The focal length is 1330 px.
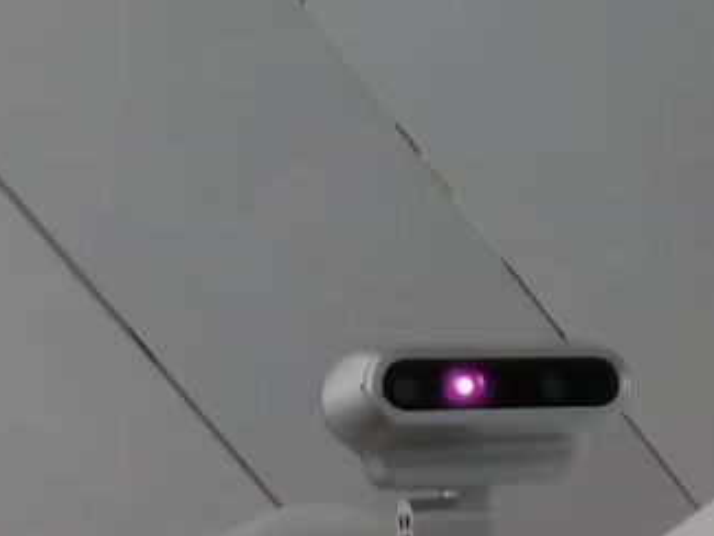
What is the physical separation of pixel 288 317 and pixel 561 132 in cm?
33.4

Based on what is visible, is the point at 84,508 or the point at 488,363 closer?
the point at 488,363

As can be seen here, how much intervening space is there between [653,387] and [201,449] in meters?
0.474

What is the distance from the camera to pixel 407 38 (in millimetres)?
1284

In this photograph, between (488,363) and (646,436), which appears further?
(646,436)

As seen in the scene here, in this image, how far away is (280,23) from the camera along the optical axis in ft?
4.234

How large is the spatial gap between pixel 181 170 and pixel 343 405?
3.282ft

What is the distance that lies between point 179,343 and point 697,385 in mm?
532

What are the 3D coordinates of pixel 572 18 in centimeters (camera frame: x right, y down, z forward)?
(20.6, -23.9, 126.1)

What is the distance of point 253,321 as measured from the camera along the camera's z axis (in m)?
1.366

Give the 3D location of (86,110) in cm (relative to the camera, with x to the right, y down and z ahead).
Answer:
(-26.5, -15.5, 132.1)

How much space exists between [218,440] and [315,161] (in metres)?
0.314

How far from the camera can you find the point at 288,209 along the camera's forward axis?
4.382 ft

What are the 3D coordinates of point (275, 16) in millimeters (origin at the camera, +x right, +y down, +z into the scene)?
(-79, -244, 1289)

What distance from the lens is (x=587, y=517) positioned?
1404 mm

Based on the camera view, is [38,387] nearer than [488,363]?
No

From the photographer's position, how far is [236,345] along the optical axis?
1.373 meters

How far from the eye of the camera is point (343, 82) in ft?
4.261

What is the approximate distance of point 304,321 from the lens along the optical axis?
1.364 metres

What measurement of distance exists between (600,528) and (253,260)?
464 millimetres

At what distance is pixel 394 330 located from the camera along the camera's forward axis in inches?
53.59
